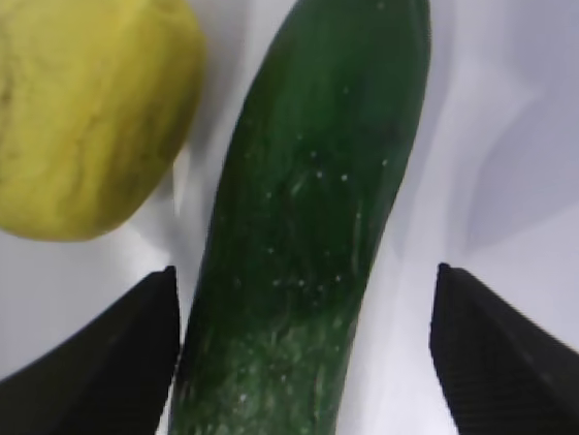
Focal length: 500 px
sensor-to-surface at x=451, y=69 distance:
12.7 cm.
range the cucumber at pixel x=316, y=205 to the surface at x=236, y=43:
5.1 cm.
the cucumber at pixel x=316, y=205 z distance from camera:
10.3 cm.
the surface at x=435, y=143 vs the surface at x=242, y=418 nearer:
The surface at x=242, y=418.
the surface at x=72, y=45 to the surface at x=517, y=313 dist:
9.4 cm.
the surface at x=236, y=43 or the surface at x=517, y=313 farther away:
The surface at x=236, y=43.
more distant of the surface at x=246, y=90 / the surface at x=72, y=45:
The surface at x=246, y=90.
